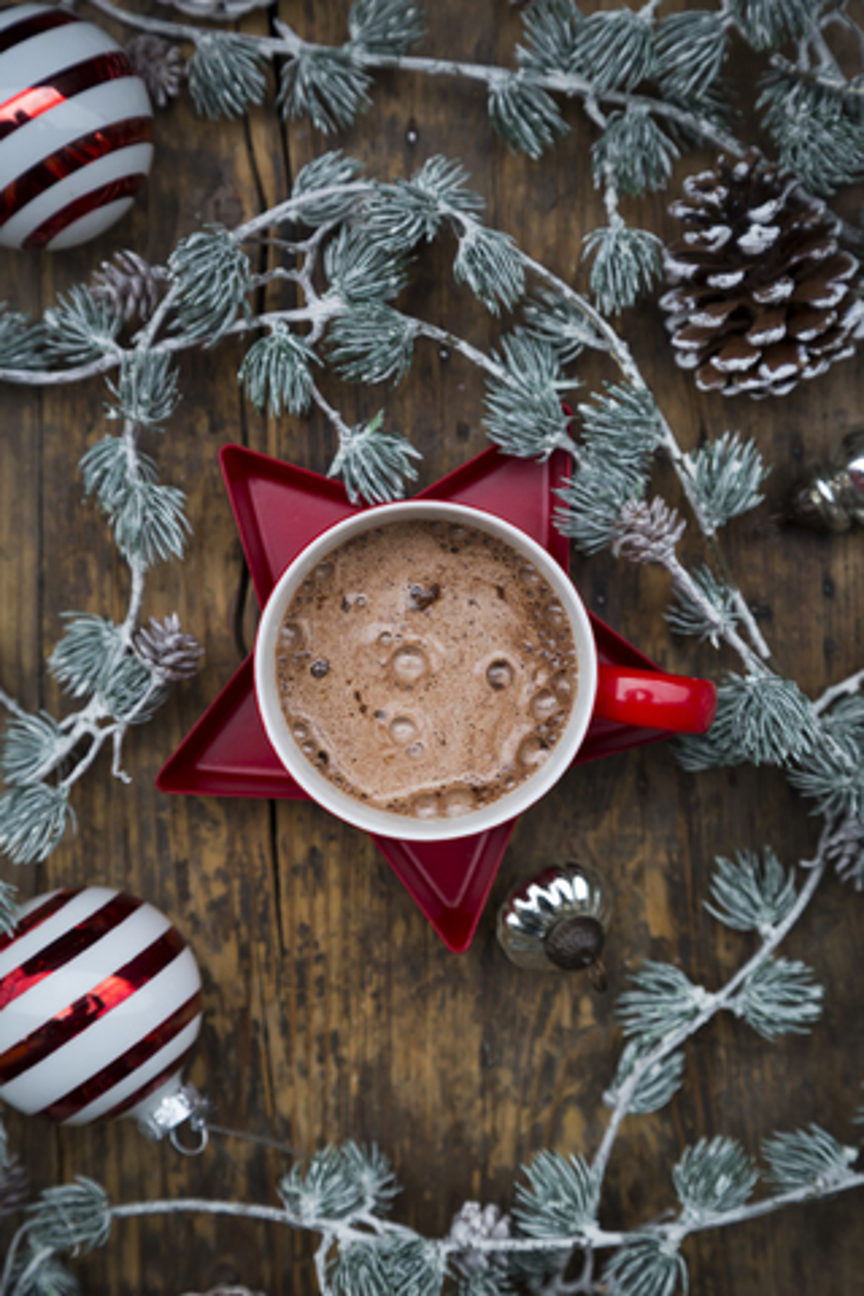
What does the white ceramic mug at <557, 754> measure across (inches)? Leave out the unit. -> 3.4
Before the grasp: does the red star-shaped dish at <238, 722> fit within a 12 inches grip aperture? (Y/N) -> Y
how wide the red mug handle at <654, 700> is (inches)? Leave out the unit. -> 0.5
